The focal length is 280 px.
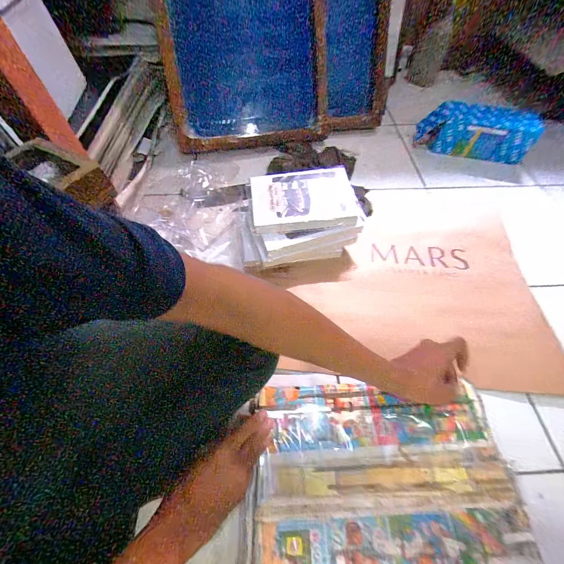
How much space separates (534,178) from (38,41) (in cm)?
123.5

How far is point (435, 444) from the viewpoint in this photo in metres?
0.374

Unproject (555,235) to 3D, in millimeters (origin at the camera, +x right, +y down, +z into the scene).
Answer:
(723, -123, 734)

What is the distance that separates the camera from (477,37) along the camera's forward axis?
557 millimetres

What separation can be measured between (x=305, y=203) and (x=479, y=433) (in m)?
0.452

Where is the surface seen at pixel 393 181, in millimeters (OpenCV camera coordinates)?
(280, -254, 700)

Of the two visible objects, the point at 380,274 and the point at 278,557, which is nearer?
the point at 278,557

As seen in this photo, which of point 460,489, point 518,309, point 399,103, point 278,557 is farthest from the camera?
point 399,103

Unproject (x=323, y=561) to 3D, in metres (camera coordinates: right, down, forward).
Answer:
(0.046, 0.310, 0.309)

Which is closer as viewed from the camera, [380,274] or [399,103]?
[380,274]

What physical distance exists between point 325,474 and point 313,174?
1.696ft

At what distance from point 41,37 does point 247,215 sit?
1.932ft

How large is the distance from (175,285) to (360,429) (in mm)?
313

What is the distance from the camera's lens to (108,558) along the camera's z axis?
9.93 inches

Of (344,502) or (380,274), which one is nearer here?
(344,502)

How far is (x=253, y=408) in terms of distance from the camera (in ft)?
1.285

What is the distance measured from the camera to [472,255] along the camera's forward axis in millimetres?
577

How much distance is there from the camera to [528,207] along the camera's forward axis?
27.84 inches

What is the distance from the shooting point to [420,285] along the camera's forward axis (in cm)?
53.7

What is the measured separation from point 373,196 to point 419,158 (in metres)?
0.181

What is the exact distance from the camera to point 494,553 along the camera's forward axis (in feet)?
1.026

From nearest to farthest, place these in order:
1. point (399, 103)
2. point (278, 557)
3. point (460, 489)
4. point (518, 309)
point (278, 557) → point (460, 489) → point (518, 309) → point (399, 103)

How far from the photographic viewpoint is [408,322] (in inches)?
19.29
